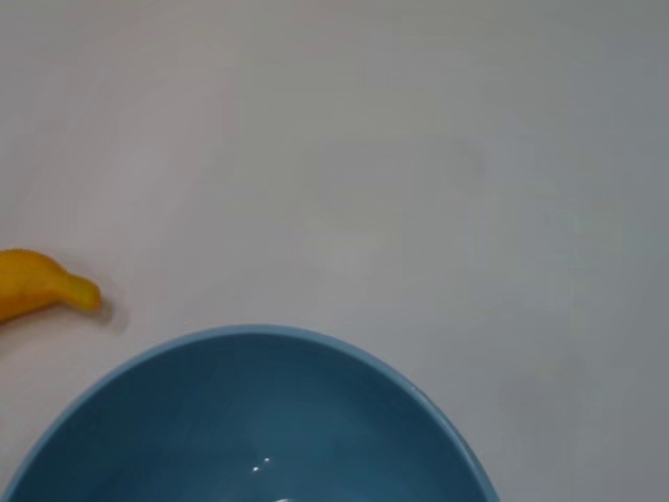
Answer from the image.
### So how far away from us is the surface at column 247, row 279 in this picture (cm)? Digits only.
33.4

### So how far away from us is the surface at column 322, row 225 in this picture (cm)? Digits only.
34.4

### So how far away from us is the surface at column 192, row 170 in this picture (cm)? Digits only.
37.2

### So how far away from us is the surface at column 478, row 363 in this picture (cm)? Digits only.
29.8

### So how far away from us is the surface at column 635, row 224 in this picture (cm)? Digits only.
32.3

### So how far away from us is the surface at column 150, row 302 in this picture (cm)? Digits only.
33.6

